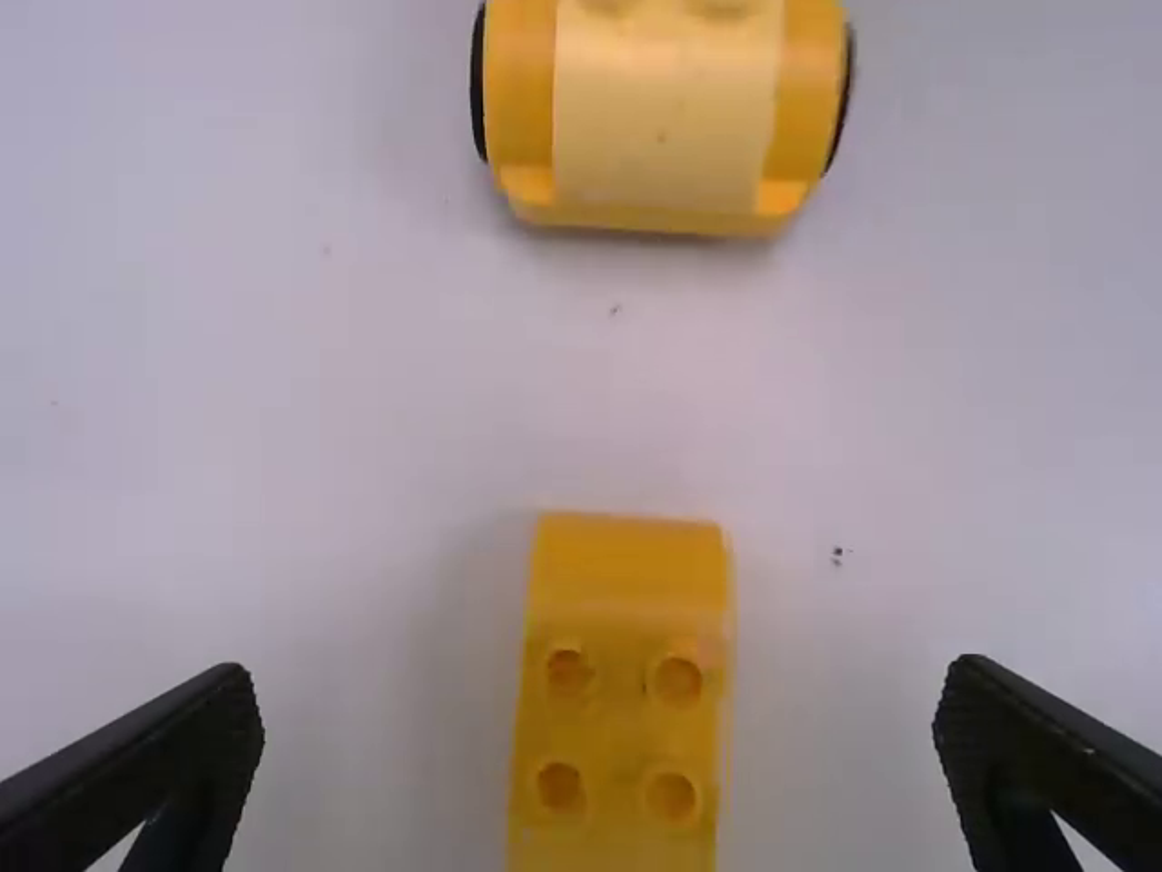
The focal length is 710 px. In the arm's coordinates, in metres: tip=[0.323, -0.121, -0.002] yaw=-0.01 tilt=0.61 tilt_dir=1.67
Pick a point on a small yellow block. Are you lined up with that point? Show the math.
Small yellow block: pixel (627, 727)
Spot straight below the gripper: (605, 685)
Error right in the picture ≈ 0.003 m
Error up in the picture ≈ -0.006 m
Picture right, in the arm's axes = (cos(yaw), sin(yaw)) = (cos(-0.01), sin(-0.01)) = (1.000, -0.010)
Picture up, in the arm's axes = (-sin(yaw), cos(yaw)) = (0.010, 1.000)
Move = error right × picture right + error up × picture up = 0.003 × (1.000, -0.010) + (-0.006) × (0.010, 1.000) = (0.003, -0.006) m
Target = tip + move = (0.323, -0.121) + (0.003, -0.006) = (0.326, -0.127) m
Distance to move = √(0.003² + (-0.006)²) = 0.007 m
Lined up (within 0.02 m)? 0.007 < 0.02, so yes
